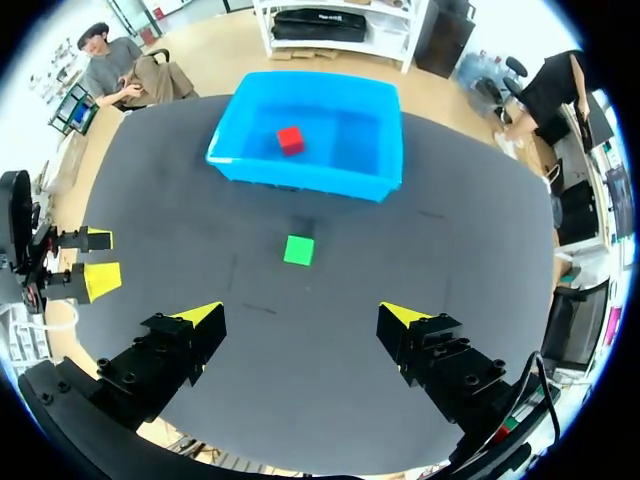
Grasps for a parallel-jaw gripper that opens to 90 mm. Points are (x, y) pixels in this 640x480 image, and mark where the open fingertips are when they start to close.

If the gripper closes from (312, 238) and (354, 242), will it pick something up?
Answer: No

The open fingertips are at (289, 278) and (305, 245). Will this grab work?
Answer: No

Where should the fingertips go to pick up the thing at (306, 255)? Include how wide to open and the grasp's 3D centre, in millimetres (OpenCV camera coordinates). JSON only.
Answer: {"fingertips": [[280, 248], [321, 255]], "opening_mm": 51, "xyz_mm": [-9, 24, 260]}

